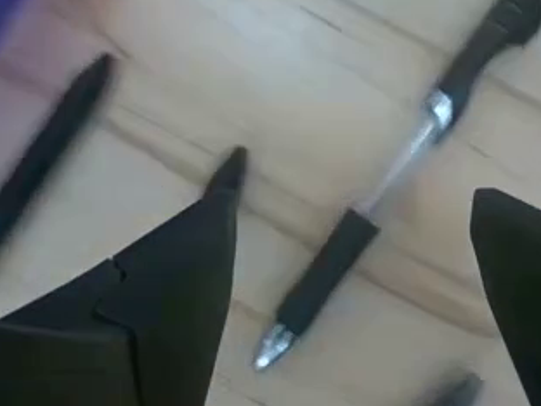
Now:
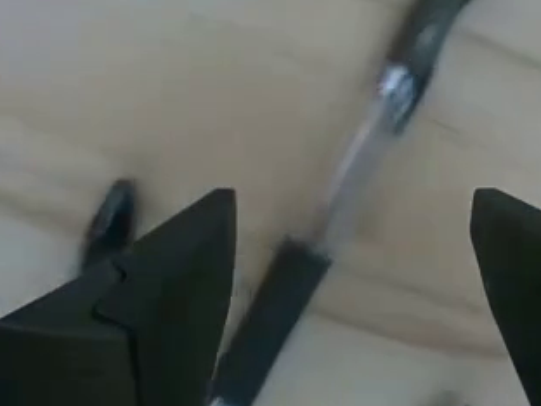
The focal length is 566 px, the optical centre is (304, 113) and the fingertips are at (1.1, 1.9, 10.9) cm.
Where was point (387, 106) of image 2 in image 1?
[434, 124]
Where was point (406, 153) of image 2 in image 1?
[444, 161]
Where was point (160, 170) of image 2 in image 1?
[267, 148]
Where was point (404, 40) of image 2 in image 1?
[449, 78]
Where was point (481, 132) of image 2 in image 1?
[502, 156]
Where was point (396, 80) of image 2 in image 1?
[441, 106]
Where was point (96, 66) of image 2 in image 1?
[237, 70]
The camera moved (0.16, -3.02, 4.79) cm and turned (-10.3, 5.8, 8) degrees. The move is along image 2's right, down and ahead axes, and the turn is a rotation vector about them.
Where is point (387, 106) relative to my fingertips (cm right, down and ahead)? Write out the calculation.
In image 1: (434, 124)
Lens distortion: small
Without the rotation = (434, 124) rotated by (10.3, -5.8, -8) degrees = (370, 8)
Disparity in y = 8 - 106 = -98 px
Pixels from centre = 8 - 113 = -105 px
Depth = (focal length * move down - pixels from centre * move ahead) / disparity = (566 * (-3.02) - (-105) * 4.79) / (-98) = (-1709.32 - (-502.95)) / (-98) = -1206.37 / (-98) = 12.3 cm
Right of the camera = (x - centre x) * depth / focal length = (387 - 304) * 12.3 / 566 = 1.8 cm
Down from the camera = (y - centre y) * depth / focal length = (106 - 113) * 12.3 / 566 = -0.2 cm
From the fingertips = (right, down, depth) - fingertips = (1.8, -0.2, 12.3) - (1.1, 1.9, 10.9) = (0.7, -2.1, 1.4) cm
Between the fingers? no
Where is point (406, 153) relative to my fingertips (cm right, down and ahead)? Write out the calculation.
In image 1: (444, 161)
Lens distortion: small
Without the rotation = (444, 161) rotated by (10.3, -5.8, -8) degrees = (383, 44)
Disparity in y = 44 - 153 = -109 px
Pixels from centre = 44 - 113 = -69 px
Depth = (focal length * move down - pixels from centre * move ahead) / disparity = (566 * (-3.02) - (-69) * 4.79) / (-109) = (-1709.32 - (-330.51)) / (-109) = -1378.81 / (-109) = 12.6 cm
Right of the camera = (x - centre x) * depth / focal length = (406 - 304) * 12.6 / 566 = 2.3 cm
Down from the camera = (y - centre y) * depth / focal length = (153 - 113) * 12.6 / 566 = 0.9 cm
From the fingertips = (right, down, depth) - fingertips = (2.3, 0.9, 12.6) - (1.1, 1.9, 10.9) = (1.2, -1.0, 1.7) cm
Between the fingers? no
